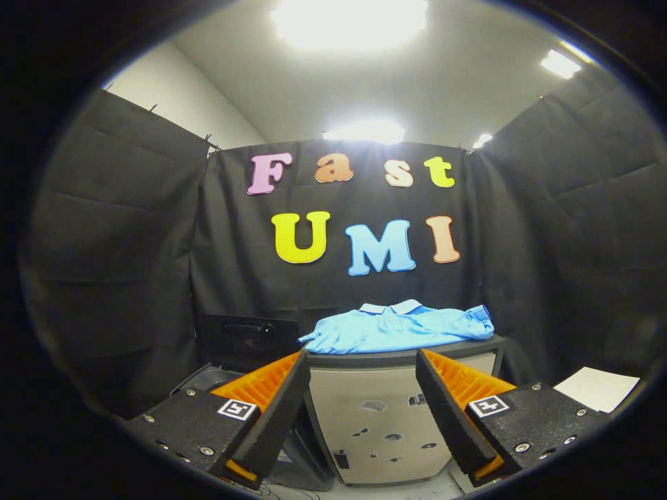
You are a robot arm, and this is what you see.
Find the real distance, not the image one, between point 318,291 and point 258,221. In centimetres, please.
54.9 cm
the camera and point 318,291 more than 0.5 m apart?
yes
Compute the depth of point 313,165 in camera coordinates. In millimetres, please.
1308 mm
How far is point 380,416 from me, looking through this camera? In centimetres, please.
33.8 cm
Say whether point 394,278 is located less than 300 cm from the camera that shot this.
yes
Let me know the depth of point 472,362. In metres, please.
0.304 m
